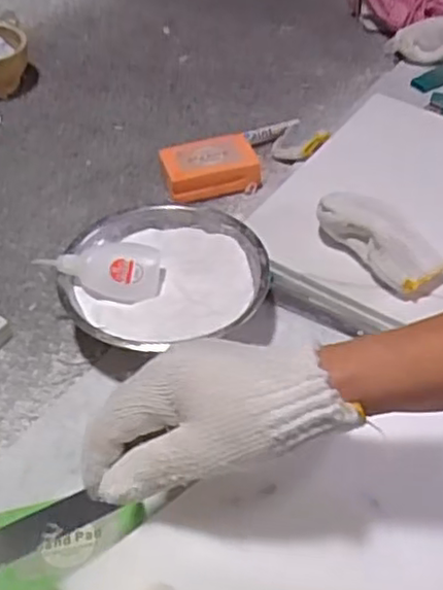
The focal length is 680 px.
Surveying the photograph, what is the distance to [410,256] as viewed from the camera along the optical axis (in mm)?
560

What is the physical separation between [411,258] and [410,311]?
43mm

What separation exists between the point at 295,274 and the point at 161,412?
0.914 ft

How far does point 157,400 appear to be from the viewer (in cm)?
33.6

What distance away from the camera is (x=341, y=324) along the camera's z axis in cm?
56.5

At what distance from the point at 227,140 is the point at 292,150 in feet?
0.229

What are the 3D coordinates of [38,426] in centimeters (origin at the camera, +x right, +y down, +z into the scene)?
(-13.6, 9.9, 50.7)

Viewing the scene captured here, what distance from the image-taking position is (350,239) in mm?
583

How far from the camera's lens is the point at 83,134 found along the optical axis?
0.766m

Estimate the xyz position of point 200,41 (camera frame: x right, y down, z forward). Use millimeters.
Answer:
(-27, -325, 898)

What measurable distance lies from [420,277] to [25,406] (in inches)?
13.00

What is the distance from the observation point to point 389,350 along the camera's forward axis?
0.337 meters

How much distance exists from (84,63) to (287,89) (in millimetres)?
261

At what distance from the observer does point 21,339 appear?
1.868 ft

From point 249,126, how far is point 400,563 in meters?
0.521

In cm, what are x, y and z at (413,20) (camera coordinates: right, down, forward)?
(24.7, -35.1, 88.9)

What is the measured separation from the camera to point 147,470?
13.12 inches

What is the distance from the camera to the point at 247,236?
1.879 ft
